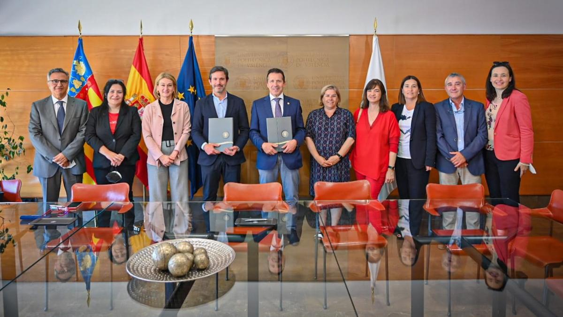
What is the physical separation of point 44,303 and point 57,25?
5079 mm

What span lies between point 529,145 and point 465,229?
225 cm

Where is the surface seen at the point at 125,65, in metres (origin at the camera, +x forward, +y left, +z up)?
(5.41, 2.03, 1.22)

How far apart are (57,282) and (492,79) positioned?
402cm

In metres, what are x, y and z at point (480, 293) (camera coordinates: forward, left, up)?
(1.54, -0.74, -0.50)

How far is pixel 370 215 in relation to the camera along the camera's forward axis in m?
2.43

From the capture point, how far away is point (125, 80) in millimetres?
5422

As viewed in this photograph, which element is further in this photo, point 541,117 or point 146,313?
point 541,117

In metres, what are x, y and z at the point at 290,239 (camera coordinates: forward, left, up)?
(2.02, -0.04, -0.39)

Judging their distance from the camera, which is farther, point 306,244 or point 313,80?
point 313,80

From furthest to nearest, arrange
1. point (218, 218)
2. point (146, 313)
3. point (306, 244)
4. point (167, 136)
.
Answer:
point (167, 136) → point (218, 218) → point (306, 244) → point (146, 313)

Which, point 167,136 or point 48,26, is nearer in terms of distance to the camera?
point 167,136

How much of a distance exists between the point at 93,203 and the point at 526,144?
3748 mm

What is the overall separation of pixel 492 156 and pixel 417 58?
1903 mm

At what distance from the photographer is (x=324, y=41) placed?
17.9 feet

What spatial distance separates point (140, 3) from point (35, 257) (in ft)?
14.8

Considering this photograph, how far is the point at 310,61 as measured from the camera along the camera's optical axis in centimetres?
546

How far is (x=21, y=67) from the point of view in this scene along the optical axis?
542 centimetres

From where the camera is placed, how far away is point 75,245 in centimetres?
194

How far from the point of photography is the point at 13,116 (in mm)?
5477

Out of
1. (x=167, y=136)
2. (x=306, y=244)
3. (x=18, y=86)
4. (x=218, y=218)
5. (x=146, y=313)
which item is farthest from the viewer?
(x=18, y=86)

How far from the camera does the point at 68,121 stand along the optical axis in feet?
14.3

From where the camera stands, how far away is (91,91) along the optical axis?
4.95 metres
